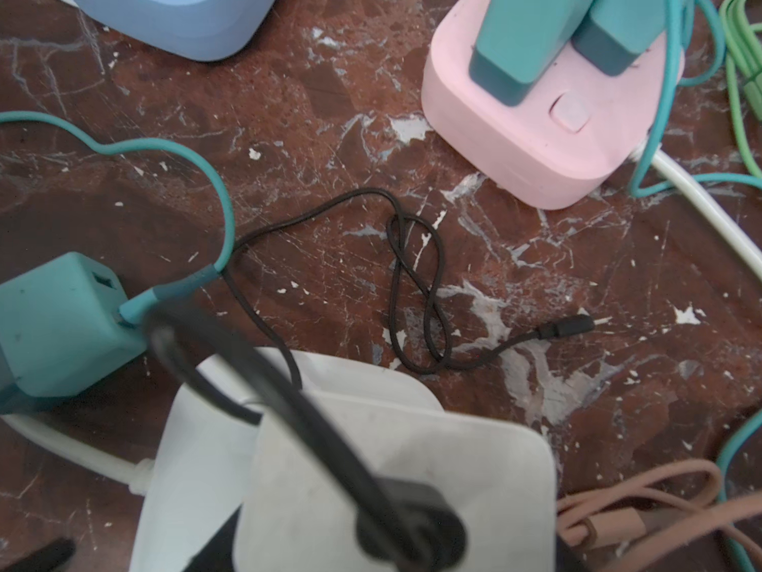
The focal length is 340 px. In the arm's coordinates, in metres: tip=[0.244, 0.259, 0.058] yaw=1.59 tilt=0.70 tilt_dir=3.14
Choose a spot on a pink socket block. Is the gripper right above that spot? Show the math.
Pink socket block: pixel (547, 146)
Going straight down, the gripper lands at: (377, 502)
Offset right in the picture ≈ 0.071 m
Offset up in the picture ≈ 0.119 m
Picture right, in the arm's axes = (cos(yaw), sin(yaw)) = (cos(1.59), sin(1.59)) = (-0.019, 1.000)
Picture up, in the arm's axes = (-sin(yaw), cos(yaw)) = (-1.000, -0.019)
Move = offset right × picture right + offset up × picture up = 0.071 × (-0.019, 1.000) + 0.119 × (-1.000, -0.019) = (-0.120, 0.069) m
Target = tip + move = (0.244, 0.259) + (-0.120, 0.069) = (0.124, 0.328) m
Length of the move = √((-0.120)² + 0.069²) = 0.138 m
Lined up (within 0.02 m)? 0.138 ≥ 0.02, so no
